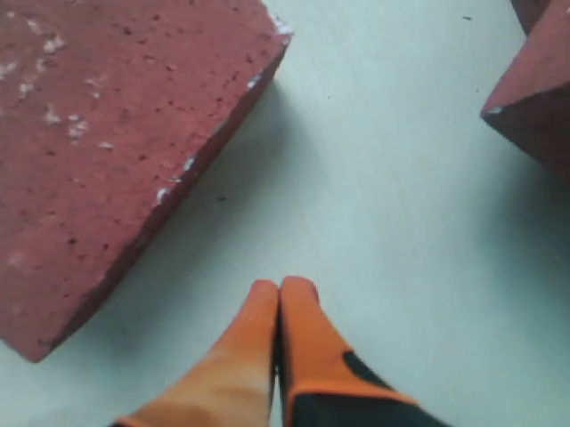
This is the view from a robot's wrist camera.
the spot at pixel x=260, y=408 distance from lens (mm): 62
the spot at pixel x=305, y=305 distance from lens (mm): 99
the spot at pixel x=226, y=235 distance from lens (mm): 171
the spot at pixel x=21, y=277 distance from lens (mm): 112
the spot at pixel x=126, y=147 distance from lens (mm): 117
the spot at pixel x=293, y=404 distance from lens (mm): 65
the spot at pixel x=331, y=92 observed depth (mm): 177
